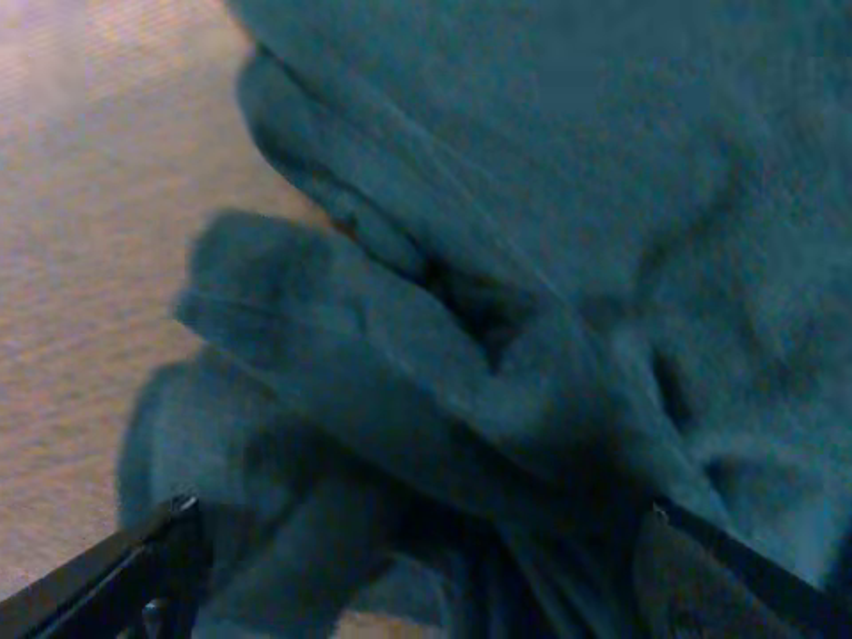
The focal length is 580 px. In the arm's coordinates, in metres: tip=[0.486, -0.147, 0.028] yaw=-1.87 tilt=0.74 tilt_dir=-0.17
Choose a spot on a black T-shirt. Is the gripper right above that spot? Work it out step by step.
Black T-shirt: pixel (568, 267)
Spot straight below the gripper: (434, 523)
Offset right in the picture ≈ 0.030 m
Offset up in the picture ≈ 0.053 m
Picture right, in the arm's axes = (cos(yaw), sin(yaw)) = (cos(-1.87), sin(-1.87)) = (-0.295, -0.956)
Picture up, in the arm's axes = (-sin(yaw), cos(yaw)) = (0.956, -0.295)
Move = offset right × picture right + offset up × picture up = 0.030 × (-0.295, -0.956) + 0.053 × (0.956, -0.295) = (0.042, -0.044) m
Target = tip + move = (0.486, -0.147) + (0.042, -0.044) = (0.528, -0.191) m
Length of the move = √(0.042² + (-0.044)²) = 0.061 m
Lined up (within 0.02 m)? 0.061 ≥ 0.02, so no
